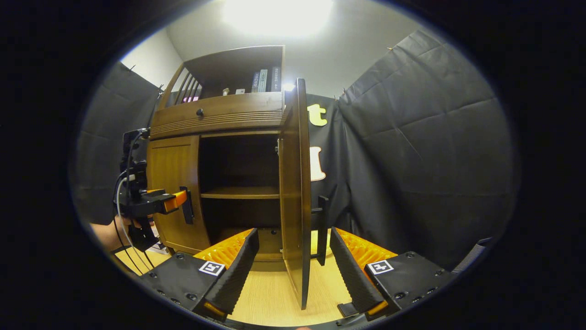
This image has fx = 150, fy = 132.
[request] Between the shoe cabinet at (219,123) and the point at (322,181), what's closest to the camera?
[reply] the shoe cabinet at (219,123)
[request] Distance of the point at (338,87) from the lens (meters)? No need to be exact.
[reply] 1.47 m
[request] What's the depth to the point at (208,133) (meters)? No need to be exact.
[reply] 0.42 m
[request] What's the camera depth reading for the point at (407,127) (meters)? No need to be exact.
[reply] 0.57 m
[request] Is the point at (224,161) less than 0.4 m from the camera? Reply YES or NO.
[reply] NO
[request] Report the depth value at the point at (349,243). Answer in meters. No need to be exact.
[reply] 0.11 m
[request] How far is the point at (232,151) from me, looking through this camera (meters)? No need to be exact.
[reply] 0.78 m
